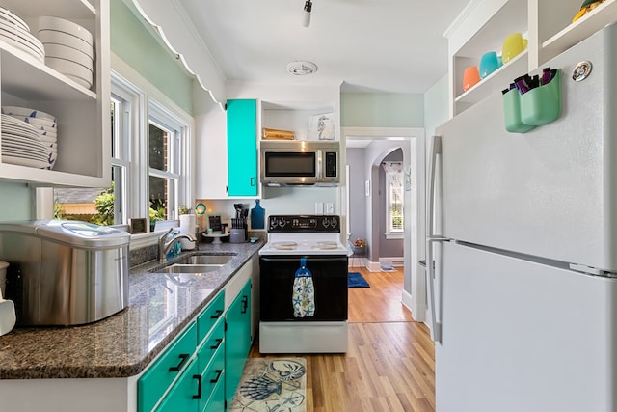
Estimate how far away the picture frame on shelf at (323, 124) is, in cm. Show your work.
Edges: (321, 114), (321, 140)
Actual size ≈ 25.3 cm
Size in pixels = 140 - 114 = 26 px
Focal length ≈ 290 px
Depth = focal length × actual size / size in pixels = 290 × 25.3 / 26 = 282.2 cm
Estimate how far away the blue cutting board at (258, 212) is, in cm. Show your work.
Edges: (257, 199), (257, 229)
Actual size ≈ 31.0 cm
Size in pixels = 229 - 199 = 30 px
Depth = focal length × actual size / size in pixels = 290 × 31.0 / 30 = 299.7 cm
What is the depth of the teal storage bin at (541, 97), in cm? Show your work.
Edges: (556, 71), (556, 120)
Actual size ≈ 11.2 cm
Size in pixels = 120 - 71 = 49 px
Depth = focal length × actual size / size in pixels = 290 × 11.2 / 49 = 66.3 cm
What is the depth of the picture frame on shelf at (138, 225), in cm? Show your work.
Edges: (129, 226), (147, 226)
Actual size ≈ 11.4 cm
Size in pixels = 147 - 129 = 18 px
Depth = focal length × actual size / size in pixels = 290 × 11.4 / 18 = 183.7 cm
